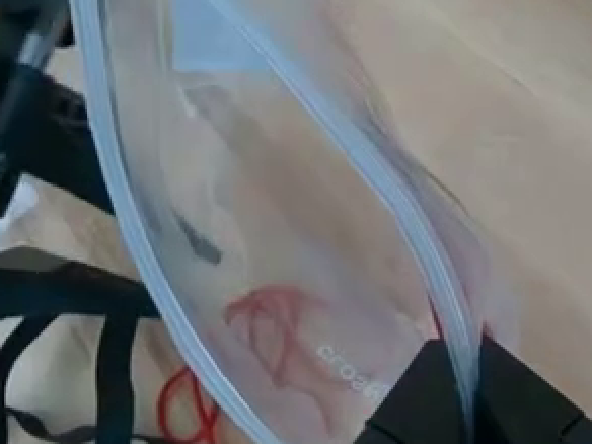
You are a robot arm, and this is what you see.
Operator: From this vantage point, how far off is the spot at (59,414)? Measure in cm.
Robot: About 34.8 centimetres
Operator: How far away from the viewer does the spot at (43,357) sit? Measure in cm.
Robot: About 37.1 centimetres
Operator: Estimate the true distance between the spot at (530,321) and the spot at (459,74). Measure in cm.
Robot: About 11.0 centimetres
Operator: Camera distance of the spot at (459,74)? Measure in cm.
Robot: About 27.1 centimetres
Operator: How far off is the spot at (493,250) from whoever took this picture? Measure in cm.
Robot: About 23.6 centimetres
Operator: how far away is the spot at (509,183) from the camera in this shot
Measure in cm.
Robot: About 24.1 centimetres
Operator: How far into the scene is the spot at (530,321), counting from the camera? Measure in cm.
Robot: About 21.9 centimetres
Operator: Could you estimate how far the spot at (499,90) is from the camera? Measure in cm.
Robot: About 25.7 centimetres
